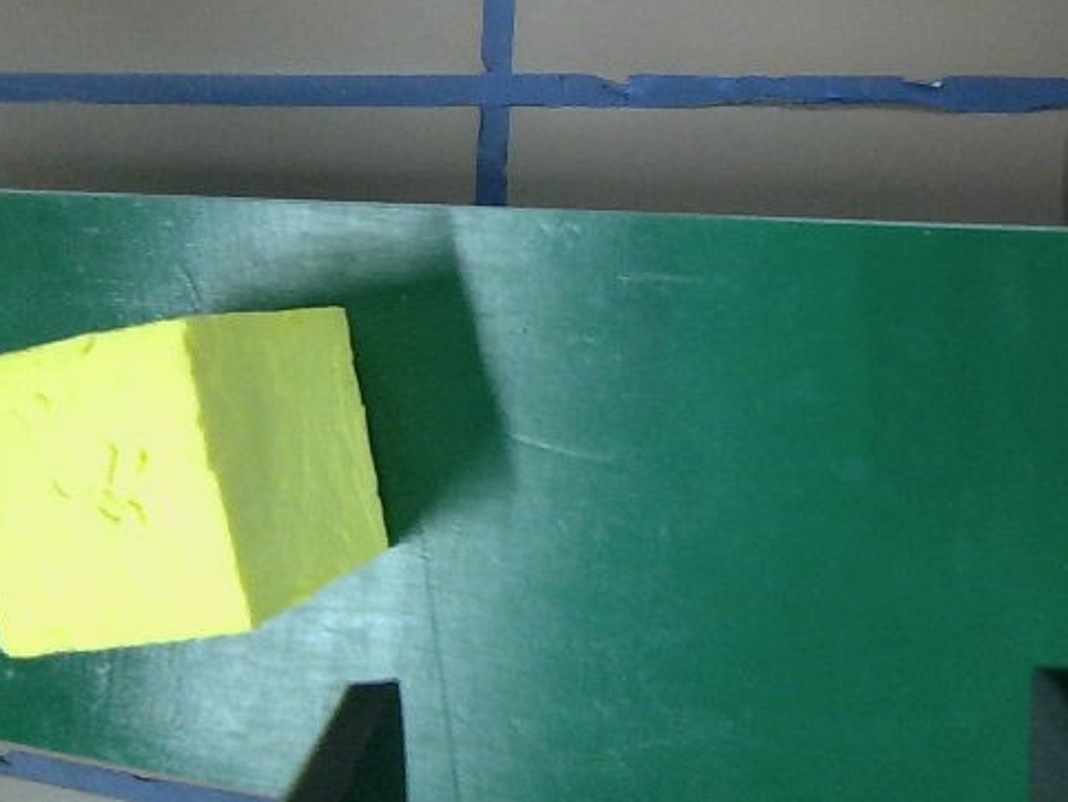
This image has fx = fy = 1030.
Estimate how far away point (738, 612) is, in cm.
23.1
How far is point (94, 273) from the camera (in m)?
0.263
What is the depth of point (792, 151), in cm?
29.4
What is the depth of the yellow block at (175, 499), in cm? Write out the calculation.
True size ~ 6.2 cm
Edges: (143, 323), (201, 637)
Size in the image = sqrt((201 - 143)**2 + (637 - 323)**2) = 319 px
Depth = focal length * true size / size in the image = 1030 * 6.2 / 319 = 20.0 cm
